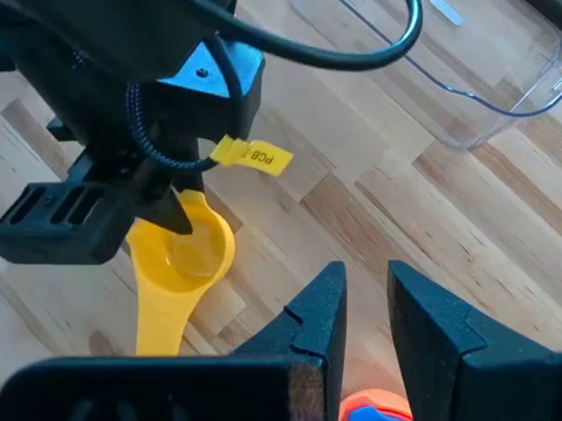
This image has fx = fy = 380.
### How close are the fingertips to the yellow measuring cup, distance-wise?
~0.246 metres.

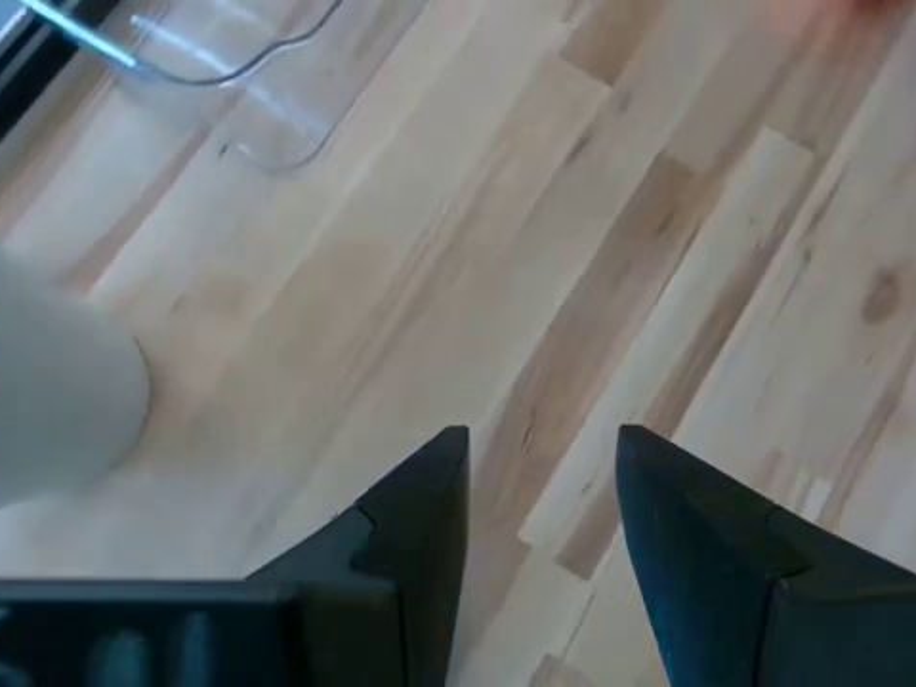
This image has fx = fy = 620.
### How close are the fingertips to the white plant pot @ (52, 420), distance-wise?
~0.220 metres.

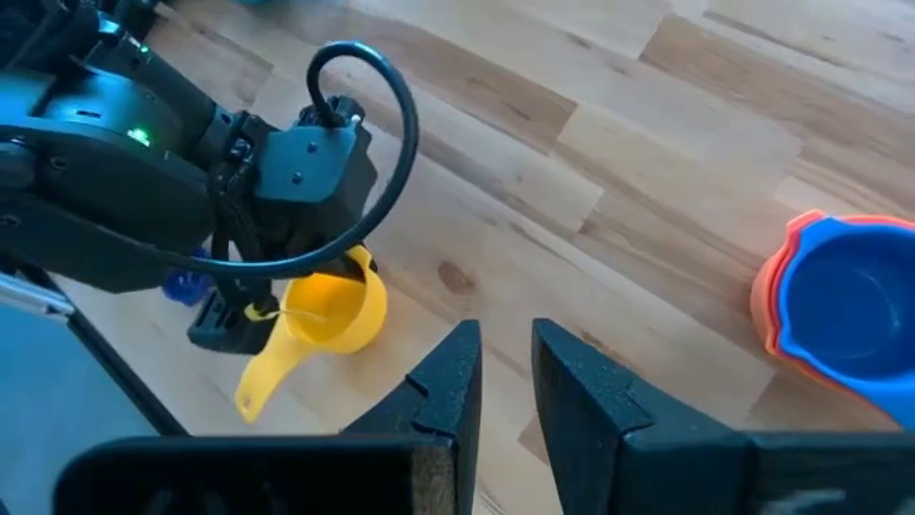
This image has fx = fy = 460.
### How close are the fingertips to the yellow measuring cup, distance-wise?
~0.245 metres.

